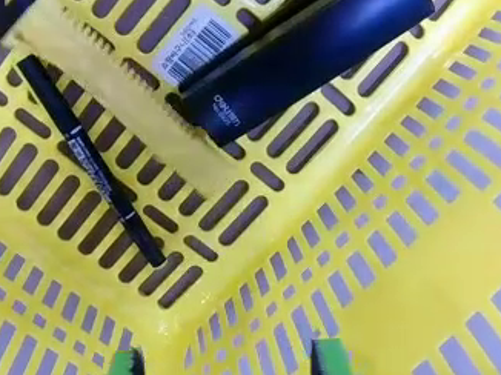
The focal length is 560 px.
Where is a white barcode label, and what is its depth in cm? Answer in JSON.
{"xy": [205, 34], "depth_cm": 25.4}
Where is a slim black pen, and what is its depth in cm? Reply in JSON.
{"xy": [43, 86], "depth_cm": 25.5}
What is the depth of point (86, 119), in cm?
27.0
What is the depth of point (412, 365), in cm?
17.4
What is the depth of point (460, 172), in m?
0.205
